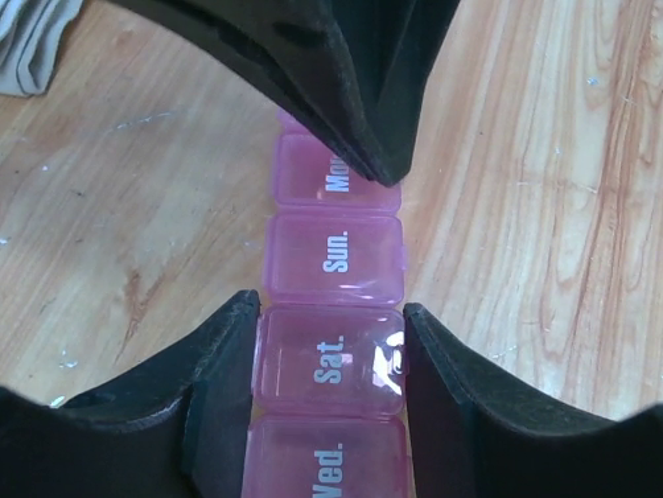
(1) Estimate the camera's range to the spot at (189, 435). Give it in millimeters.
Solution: 77 mm
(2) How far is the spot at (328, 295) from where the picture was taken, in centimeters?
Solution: 14.0 cm
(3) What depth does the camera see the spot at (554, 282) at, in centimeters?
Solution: 16.7 cm
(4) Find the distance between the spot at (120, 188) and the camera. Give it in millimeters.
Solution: 180 mm
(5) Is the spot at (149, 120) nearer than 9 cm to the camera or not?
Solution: no
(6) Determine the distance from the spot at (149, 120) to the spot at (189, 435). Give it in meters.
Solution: 0.145 m
